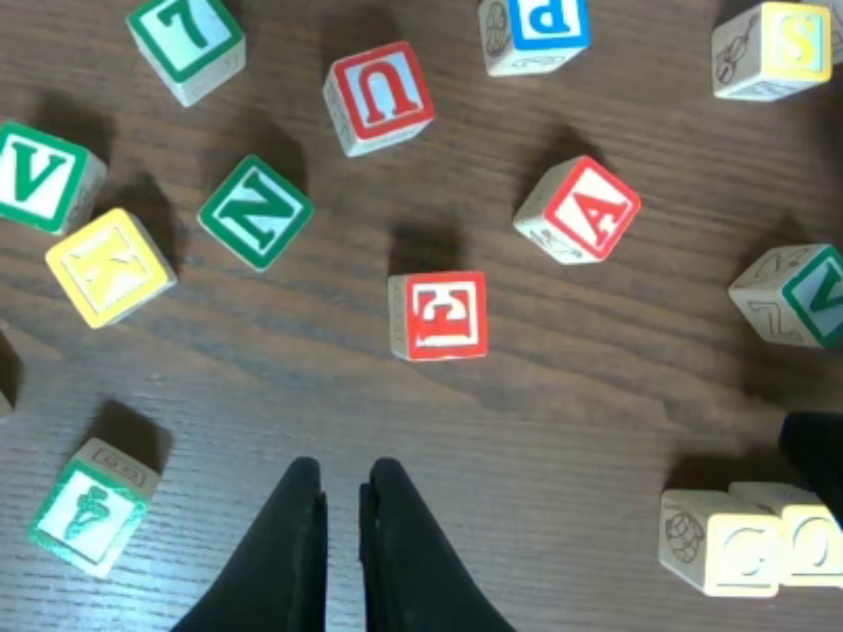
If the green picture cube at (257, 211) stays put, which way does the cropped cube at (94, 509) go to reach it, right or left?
right

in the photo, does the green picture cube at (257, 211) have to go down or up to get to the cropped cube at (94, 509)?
down

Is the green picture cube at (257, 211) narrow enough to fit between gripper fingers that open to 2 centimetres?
no

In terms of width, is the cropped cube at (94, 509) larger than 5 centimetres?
no

